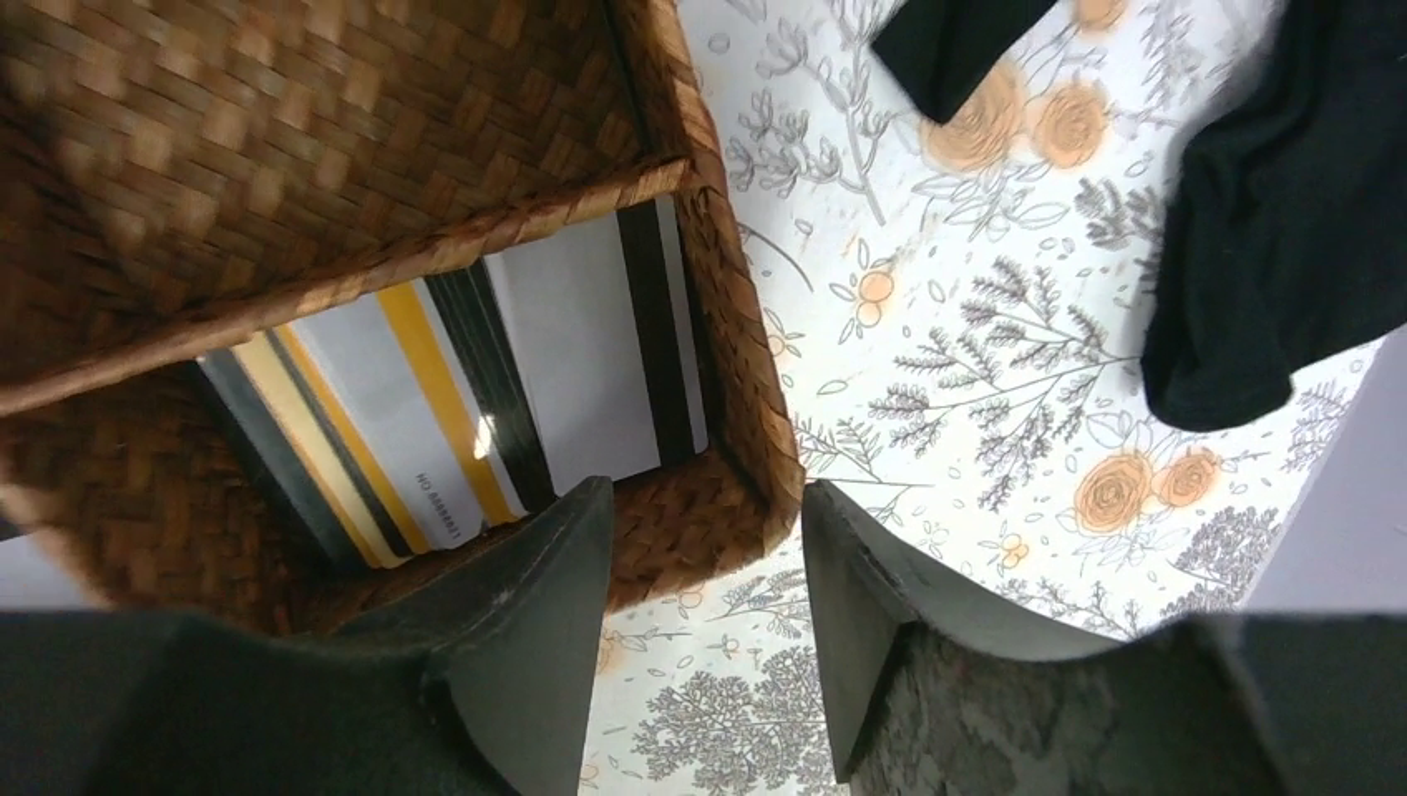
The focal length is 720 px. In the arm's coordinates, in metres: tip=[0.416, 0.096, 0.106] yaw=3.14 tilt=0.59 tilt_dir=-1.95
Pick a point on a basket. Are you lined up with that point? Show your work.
Basket: at (276, 153)
Where the gripper would land: (644, 378)
Offset right in the picture: about -0.096 m
Offset up in the picture: about 0.069 m
Picture right, in the arm's axes = (cos(yaw), sin(yaw)) = (cos(3.14), sin(3.14)) = (-1.000, 0.002)
Picture up, in the arm's axes = (-sin(yaw), cos(yaw)) = (-0.002, -1.000)
Move = offset right * picture right + offset up * picture up = -0.096 * (-1.000, 0.002) + 0.069 * (-0.002, -1.000) = (0.096, -0.069) m
New position = tip + move = (0.416, 0.096) + (0.096, -0.069) = (0.512, 0.027) m
Length of the move = sqrt(0.096^2 + (-0.069)^2) = 0.118 m
Lined up (within 0.02 m)? 0.118 >= 0.02, so no
